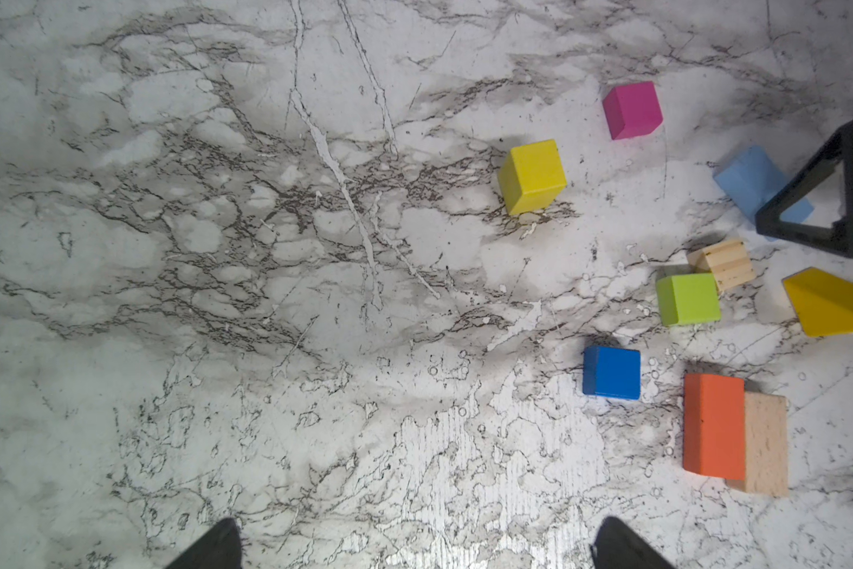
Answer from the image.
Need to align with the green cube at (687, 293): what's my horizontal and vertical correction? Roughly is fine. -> About 7 inches right and 0 inches up.
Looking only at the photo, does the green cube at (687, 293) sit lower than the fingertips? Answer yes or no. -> No.
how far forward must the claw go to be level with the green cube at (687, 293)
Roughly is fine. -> That'd be 6 inches.
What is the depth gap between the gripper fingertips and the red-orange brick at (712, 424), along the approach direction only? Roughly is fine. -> 5 inches forward.
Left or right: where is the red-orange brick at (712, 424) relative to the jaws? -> Right, no doubt.
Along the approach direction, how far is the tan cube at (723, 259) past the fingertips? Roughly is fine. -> Close to 7 inches.
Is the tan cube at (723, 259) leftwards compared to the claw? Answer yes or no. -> No.
